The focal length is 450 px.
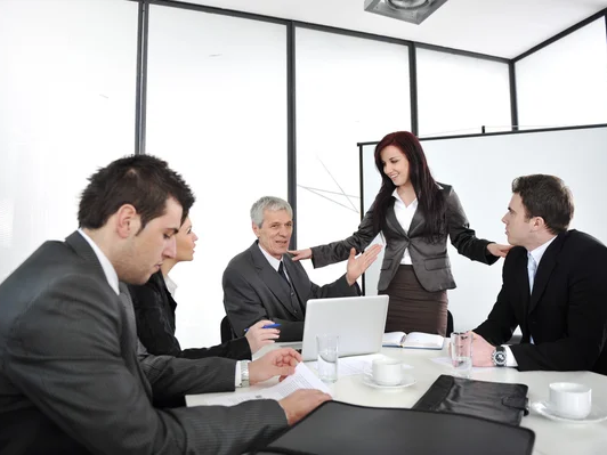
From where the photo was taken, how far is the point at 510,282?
74.0 inches

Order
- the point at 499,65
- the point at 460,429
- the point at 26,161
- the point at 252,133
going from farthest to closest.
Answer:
the point at 499,65 > the point at 252,133 > the point at 26,161 > the point at 460,429

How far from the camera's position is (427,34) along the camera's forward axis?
15.0ft

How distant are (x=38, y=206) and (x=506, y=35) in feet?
14.9

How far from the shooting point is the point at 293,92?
427 centimetres

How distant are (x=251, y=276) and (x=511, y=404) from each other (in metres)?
1.56

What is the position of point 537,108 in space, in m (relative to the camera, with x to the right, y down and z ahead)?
(2.43, -1.23, 4.63)

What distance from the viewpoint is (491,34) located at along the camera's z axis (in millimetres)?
4518

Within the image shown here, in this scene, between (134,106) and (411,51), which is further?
(411,51)

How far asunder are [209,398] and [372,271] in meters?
2.97

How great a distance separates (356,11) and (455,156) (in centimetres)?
161

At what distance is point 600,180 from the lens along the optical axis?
11.9 ft

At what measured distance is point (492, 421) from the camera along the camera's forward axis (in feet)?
2.61

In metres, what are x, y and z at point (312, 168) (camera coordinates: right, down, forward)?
(0.08, -0.56, 4.31)

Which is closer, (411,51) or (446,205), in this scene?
(446,205)

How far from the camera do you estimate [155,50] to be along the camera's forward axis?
12.8ft

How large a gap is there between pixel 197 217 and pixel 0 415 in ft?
10.2

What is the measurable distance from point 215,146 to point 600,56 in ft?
11.6

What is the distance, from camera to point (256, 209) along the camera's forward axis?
2563 mm

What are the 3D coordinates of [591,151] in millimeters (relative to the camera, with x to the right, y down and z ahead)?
(2371, -629, 3666)

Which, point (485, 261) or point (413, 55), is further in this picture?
point (413, 55)

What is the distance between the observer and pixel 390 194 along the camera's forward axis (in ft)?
9.15

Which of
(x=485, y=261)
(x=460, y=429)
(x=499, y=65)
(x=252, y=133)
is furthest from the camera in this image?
(x=499, y=65)
